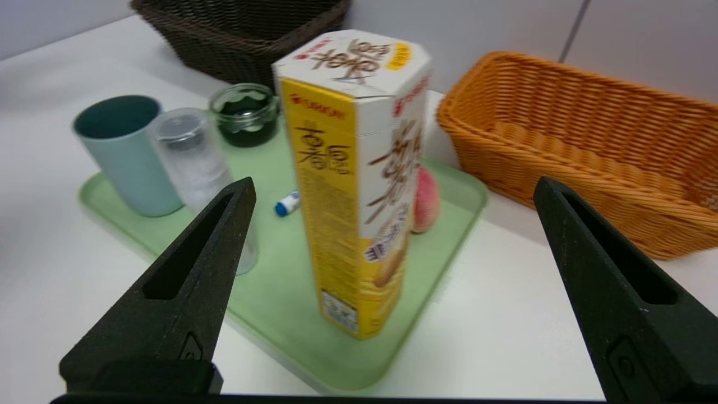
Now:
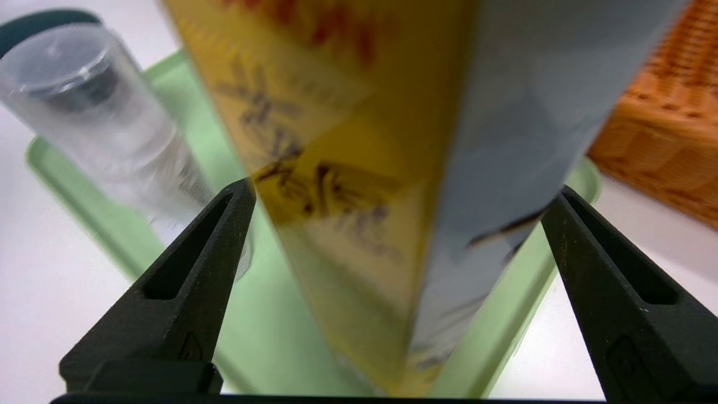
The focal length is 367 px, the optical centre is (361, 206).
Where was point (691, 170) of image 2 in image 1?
[534, 183]
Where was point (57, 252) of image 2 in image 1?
[109, 261]
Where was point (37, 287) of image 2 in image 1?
[98, 284]
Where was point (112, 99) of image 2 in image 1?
[200, 145]
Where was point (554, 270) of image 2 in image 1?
[461, 253]
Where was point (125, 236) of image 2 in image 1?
[160, 247]
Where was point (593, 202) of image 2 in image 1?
[488, 210]
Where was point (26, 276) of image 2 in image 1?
[88, 277]
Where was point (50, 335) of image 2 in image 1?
hidden
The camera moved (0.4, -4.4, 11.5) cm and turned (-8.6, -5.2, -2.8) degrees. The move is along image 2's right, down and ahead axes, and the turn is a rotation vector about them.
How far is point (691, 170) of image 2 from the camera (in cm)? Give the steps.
In image 1: (534, 183)
Lens distortion: small
Without the rotation = (534, 183) rotated by (8.6, 5.2, 2.8) degrees = (583, 134)
Shift in x = 583 - 691 = -108 px
Pixels from centre = 583 - 361 = 222 px
Depth = (focal length × move right - pixels from centre × move ahead) / shift = (367 × 0.4 - 222 × 11.5) / (-108) = (146.8 - 2553) / (-108) = -2406.2 / (-108) = 22.3 cm
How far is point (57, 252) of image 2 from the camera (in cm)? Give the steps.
In image 1: (109, 261)
Lens distortion: small
Without the rotation = (109, 261) rotated by (8.6, 5.2, 2.8) degrees = (156, 193)
Shift in x = 156 - 57 = 99 px
Pixels from centre = 156 - 361 = -205 px
Depth = (focal length × move right - pixels from centre × move ahead) / shift = (367 × 0.4 - (-205) × 11.5) / 99 = (146.8 - (-2357.5)) / 99 = 2504.3 / 99 = 25.3 cm
